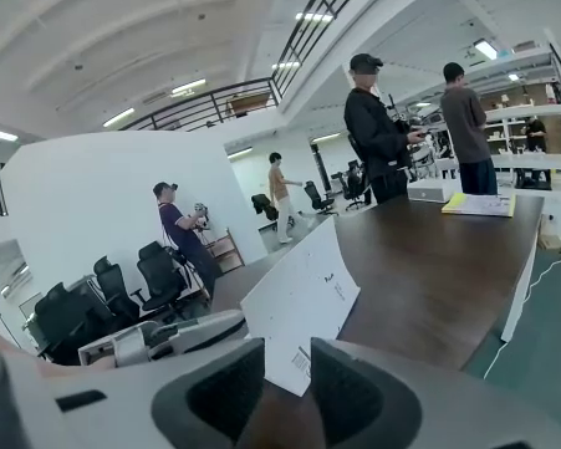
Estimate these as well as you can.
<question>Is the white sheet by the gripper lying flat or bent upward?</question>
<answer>Bent upward</answer>
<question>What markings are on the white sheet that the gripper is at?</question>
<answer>Small black printed text</answer>
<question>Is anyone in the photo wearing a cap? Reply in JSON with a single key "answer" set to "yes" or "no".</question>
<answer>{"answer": "yes"}</answer>
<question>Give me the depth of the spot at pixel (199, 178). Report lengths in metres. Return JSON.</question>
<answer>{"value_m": 2.6}</answer>
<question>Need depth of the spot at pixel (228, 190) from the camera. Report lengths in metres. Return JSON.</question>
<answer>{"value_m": 2.7}</answer>
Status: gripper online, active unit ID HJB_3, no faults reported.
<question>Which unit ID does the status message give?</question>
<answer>HJB_3</answer>
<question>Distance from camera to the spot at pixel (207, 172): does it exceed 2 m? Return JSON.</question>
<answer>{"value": true}</answer>
